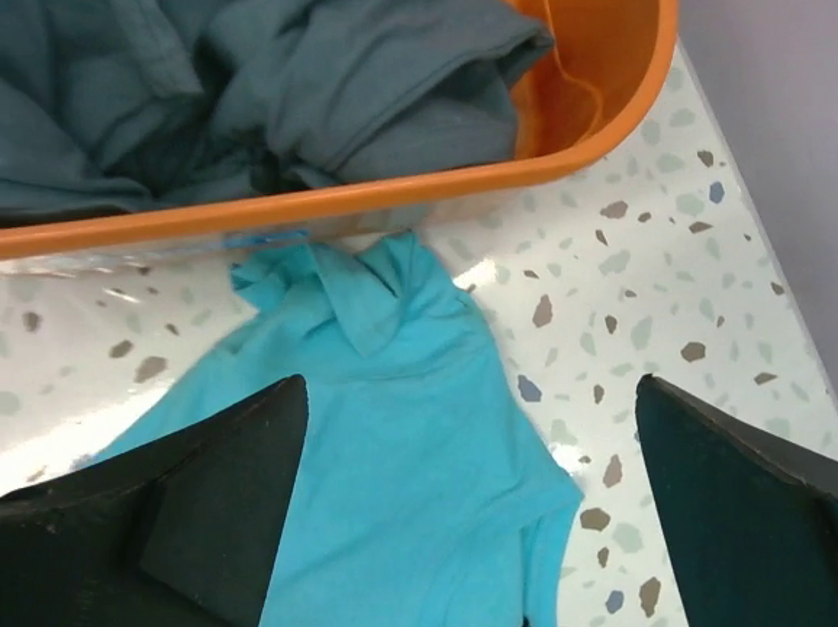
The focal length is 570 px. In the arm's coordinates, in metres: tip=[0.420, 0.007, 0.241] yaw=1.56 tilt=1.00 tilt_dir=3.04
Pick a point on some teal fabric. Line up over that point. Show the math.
Teal fabric: at (432, 506)
Where the gripper would land: (424, 392)
Error right in the picture ≈ 0.006 m
Error up in the picture ≈ -0.073 m
Picture right, in the arm's axes = (cos(yaw), sin(yaw)) = (cos(1.56), sin(1.56)) = (0.011, 1.000)
Picture up, in the arm's axes = (-sin(yaw), cos(yaw)) = (-1.000, 0.011)
Move = error right × picture right + error up × picture up = 0.006 × (0.011, 1.000) + (-0.073) × (-1.000, 0.011) = (0.073, 0.005) m
New position = tip + move = (0.420, 0.007) + (0.073, 0.005) = (0.493, 0.012) m
Length of the move = √(0.073² + 0.005²) = 0.073 m
Lined up already (within 0.02 m)? 0.073 ≥ 0.02, so no
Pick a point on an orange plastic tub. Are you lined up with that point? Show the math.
Orange plastic tub: at (611, 16)
Where the gripper would land: (424, 392)
Error right in the picture ≈ 0.078 m
Error up in the picture ≈ 0.174 m
Picture right, in the arm's axes = (cos(yaw), sin(yaw)) = (cos(1.56), sin(1.56)) = (0.011, 1.000)
Picture up, in the arm's axes = (-sin(yaw), cos(yaw)) = (-1.000, 0.011)
Move = error right × picture right + error up × picture up = 0.078 × (0.011, 1.000) + 0.174 × (-1.000, 0.011) = (-0.173, 0.080) m
New position = tip + move = (0.420, 0.007) + (-0.173, 0.080) = (0.247, 0.087) m
Length of the move = √((-0.173)² + 0.080²) = 0.191 m
Lined up (within 0.02 m)? 0.191 ≥ 0.02, so no
